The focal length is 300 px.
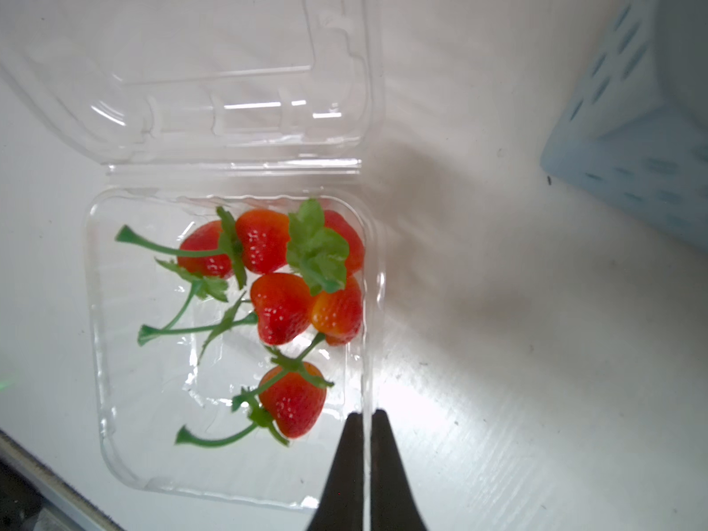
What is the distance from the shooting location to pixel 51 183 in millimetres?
168

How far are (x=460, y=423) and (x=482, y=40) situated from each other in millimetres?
161

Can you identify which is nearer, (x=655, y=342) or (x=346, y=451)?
(x=346, y=451)

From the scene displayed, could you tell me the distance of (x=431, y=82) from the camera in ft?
0.43

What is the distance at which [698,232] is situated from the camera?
105mm

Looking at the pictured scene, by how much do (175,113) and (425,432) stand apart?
7.68 inches

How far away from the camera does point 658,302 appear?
125 mm

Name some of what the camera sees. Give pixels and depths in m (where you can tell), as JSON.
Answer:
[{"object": "open container", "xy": [141, 413]}, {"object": "strawberries", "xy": [282, 307], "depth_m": 0.118}]

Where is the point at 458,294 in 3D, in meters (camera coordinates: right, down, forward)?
(0.048, 0.012, 0.137)

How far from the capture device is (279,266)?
0.409 ft

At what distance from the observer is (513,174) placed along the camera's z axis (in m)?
0.13

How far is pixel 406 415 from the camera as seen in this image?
14.7 cm

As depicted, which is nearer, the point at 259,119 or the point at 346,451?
the point at 346,451

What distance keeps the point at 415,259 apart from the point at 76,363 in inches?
8.14

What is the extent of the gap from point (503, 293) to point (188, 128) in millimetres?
171

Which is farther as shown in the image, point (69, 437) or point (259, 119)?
point (69, 437)

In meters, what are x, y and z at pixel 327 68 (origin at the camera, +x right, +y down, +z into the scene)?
(-0.012, -0.085, 0.137)

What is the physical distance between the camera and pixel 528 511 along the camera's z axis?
0.464ft
